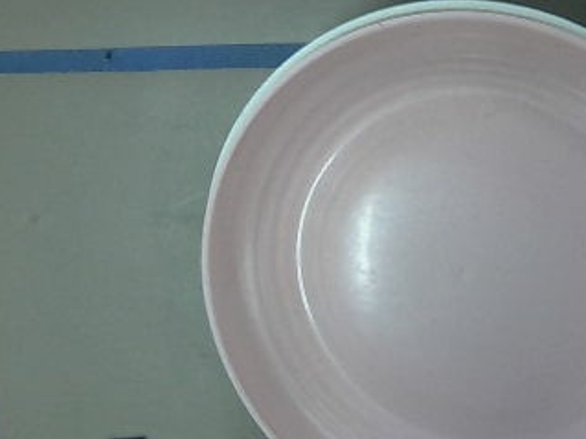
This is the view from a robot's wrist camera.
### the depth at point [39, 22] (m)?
0.375 m

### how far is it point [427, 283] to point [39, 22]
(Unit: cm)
20.2 cm

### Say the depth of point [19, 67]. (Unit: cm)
38.6 cm

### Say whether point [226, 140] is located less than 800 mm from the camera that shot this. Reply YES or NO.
YES

